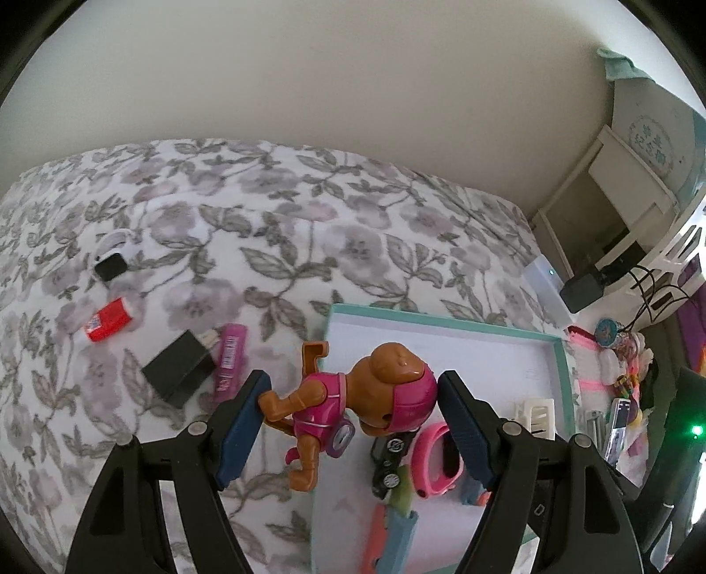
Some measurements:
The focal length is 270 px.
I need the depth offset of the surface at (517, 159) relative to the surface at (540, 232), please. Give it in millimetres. About -90 millimeters.
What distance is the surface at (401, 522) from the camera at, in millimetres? Depth: 137 millimeters.
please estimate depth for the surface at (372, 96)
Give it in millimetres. The depth is 329 millimeters.
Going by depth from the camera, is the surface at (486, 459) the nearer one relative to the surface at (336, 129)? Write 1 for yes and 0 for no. 1
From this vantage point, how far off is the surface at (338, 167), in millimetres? Close to 356 millimeters.
